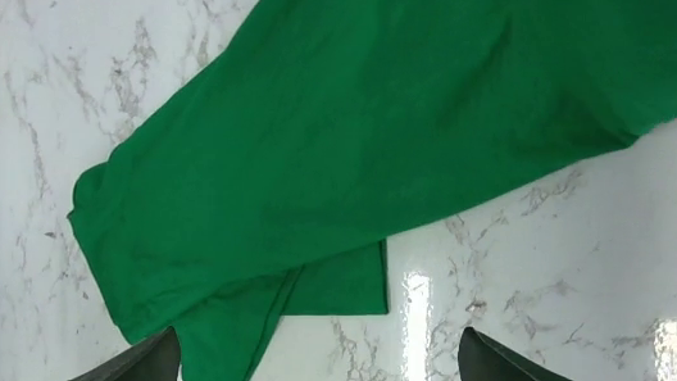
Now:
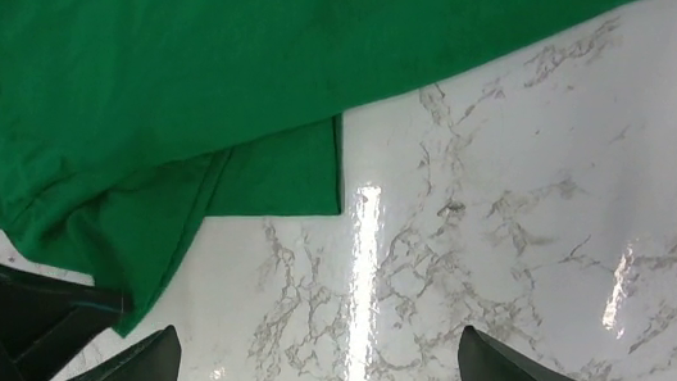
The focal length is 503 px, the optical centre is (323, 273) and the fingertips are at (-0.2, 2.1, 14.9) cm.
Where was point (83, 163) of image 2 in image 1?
[189, 276]
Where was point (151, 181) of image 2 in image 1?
[242, 289]
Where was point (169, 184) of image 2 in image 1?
[255, 290]
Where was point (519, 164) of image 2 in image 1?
[524, 271]
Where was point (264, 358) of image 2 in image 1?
out of view
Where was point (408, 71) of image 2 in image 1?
[433, 208]
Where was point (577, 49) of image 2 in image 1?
[557, 189]
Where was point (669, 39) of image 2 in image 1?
[620, 181]
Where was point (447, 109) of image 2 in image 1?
[467, 232]
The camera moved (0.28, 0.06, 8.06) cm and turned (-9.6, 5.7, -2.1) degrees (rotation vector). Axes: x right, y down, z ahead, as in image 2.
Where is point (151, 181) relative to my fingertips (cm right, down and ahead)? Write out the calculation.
In image 1: (242, 289)
Lens distortion: small
Corrected for the turn = (242, 289) rotated by (9.6, -5.7, 2.1) degrees = (190, 200)
Disparity in x = 190 − 151 = 39 px
Pixels from centre = 190 − 323 = -133 px
Depth = (focal length × move right − pixels from centre × move ahead) ÷ disparity = (503 × 0.28 − (-133) × 8.06) ÷ 39 = (140.84 − (-1071.98)) ÷ 39 = 1212.82 ÷ 39 = 31.1 cm
Right of the camera = (x − centre x) × depth ÷ focal length = (151 − 323) × 31.1 ÷ 503 = -10.6 cm
Down from the camera = (y − centre y) × depth ÷ focal length = (181 − 273) × 31.1 ÷ 503 = -5.7 cm
From the fingertips = (right, down, depth) − fingertips = (-10.6, -5.7, 31.1) − (-0.2, 2.1, 14.9) = (-10.4, -7.8, 16.2) cm
Between the fingers? no
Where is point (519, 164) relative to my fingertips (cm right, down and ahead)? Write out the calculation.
In image 1: (524, 271)
Lens distortion: small
Corrected for the turn = (524, 271) rotated by (9.6, -5.7, 2.1) degrees = (472, 194)
Disparity in x = 472 − 519 = -47 px
Pixels from centre = 472 − 323 = 149 px
Depth = (focal length × move right − pixels from centre × move ahead) ÷ disparity = (503 × 0.28 − 149 × 8.06) ÷ (-47) = (140.84 − 1200.94) ÷ (-47) = -1060.1 ÷ (-47) = 22.6 cm
Right of the camera = (x − centre x) × depth ÷ focal length = (519 − 323) × 22.6 ÷ 503 = 8.8 cm
Down from the camera = (y − centre y) × depth ÷ focal length = (164 − 273) × 22.6 ÷ 503 = -4.9 cm
From the fingertips = (right, down, depth) − fingertips = (8.8, -4.9, 22.6) − (-0.2, 2.1, 14.9) = (9.0, -7.0, 7.7) cm
Between the fingers? no
